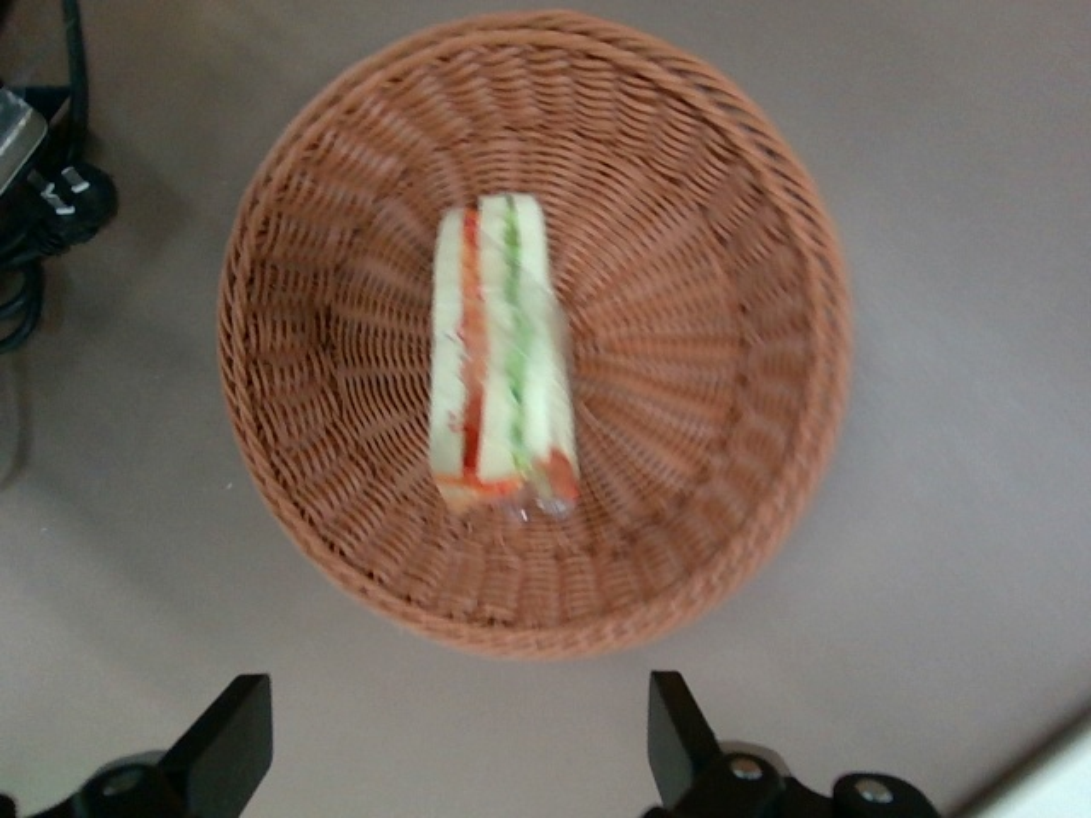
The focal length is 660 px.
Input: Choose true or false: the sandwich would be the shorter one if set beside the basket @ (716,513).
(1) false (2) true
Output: (2)
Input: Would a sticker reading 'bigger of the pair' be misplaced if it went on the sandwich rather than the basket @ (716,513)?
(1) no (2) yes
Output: (2)
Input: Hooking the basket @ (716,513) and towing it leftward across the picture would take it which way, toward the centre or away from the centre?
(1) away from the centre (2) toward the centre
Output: (2)
